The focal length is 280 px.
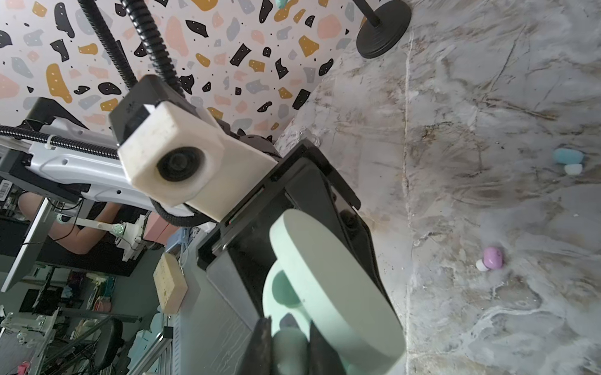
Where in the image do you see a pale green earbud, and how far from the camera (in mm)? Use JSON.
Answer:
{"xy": [289, 356], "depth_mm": 88}

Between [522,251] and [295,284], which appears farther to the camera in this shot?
[522,251]

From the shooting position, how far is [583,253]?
0.26m

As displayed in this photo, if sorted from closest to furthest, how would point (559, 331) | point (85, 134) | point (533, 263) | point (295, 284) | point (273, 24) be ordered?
1. point (295, 284)
2. point (559, 331)
3. point (533, 263)
4. point (85, 134)
5. point (273, 24)

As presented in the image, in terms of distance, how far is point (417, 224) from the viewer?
376 millimetres

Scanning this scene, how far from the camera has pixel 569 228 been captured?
0.27m

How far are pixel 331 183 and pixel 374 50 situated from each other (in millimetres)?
457

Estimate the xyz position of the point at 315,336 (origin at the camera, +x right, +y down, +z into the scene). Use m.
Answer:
(0.004, 0.041, 0.084)

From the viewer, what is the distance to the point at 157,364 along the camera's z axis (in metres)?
0.76

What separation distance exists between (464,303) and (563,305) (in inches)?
3.14

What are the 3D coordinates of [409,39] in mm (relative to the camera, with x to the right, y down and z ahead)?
(197, -253, 498)

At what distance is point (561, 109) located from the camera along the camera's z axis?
0.994 feet

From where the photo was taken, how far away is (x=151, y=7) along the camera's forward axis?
0.54 meters

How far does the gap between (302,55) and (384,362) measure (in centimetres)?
69.9

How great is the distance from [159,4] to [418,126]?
54.7cm

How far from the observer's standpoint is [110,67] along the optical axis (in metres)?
0.57

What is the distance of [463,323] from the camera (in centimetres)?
30.4

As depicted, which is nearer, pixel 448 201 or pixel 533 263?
pixel 533 263
